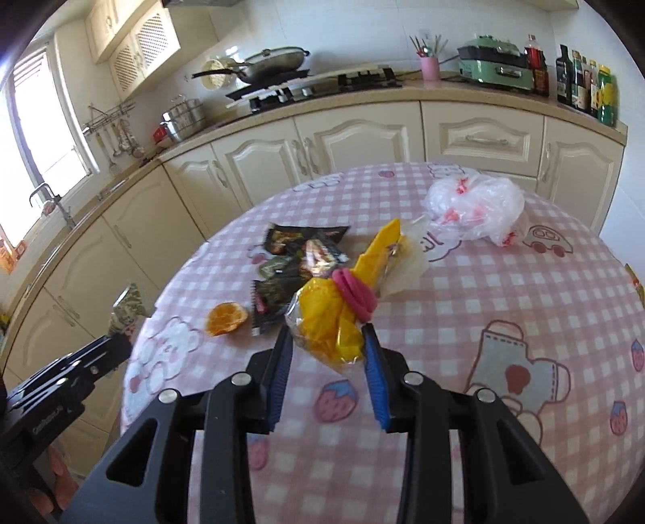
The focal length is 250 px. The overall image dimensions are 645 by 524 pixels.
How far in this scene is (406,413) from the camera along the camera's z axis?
64 millimetres

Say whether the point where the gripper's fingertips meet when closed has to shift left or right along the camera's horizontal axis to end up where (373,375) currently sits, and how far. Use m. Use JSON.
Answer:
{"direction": "right", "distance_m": 0.017}

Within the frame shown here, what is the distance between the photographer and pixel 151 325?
236 mm

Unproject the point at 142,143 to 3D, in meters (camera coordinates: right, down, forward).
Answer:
(-1.343, -0.925, 1.278)

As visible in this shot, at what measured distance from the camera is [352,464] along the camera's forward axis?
113mm

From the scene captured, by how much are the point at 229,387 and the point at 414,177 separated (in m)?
0.334

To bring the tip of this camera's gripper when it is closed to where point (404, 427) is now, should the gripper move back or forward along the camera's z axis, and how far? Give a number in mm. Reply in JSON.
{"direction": "back", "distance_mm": 66}

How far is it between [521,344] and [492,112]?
70.6cm

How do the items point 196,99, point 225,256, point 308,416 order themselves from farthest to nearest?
point 196,99
point 225,256
point 308,416

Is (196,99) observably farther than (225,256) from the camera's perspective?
Yes

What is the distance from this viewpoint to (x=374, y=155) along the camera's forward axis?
74.1cm

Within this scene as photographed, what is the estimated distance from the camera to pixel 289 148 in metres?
0.809

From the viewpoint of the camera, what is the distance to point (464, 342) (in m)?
0.150

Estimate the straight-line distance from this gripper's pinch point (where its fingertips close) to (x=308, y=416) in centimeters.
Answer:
6.2

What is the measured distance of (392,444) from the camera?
11.6cm

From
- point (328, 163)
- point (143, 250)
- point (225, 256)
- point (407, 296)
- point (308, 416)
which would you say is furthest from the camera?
point (143, 250)

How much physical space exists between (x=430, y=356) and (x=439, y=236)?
12.7 centimetres

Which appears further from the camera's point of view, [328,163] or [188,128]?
[188,128]

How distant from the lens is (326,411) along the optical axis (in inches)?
5.58

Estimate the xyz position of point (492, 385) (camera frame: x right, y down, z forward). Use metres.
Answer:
(0.109, 0.075, 0.121)

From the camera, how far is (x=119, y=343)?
4.82 inches

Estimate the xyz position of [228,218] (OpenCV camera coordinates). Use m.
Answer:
(-0.498, -0.265, 1.199)

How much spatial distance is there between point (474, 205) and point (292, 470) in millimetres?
251

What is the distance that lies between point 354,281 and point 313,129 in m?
0.777

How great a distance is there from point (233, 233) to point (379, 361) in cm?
29.0

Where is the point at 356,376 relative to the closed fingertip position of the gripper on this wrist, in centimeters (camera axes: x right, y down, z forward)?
(2.0, 3.6, 2.6)

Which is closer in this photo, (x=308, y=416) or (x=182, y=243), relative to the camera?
(x=308, y=416)
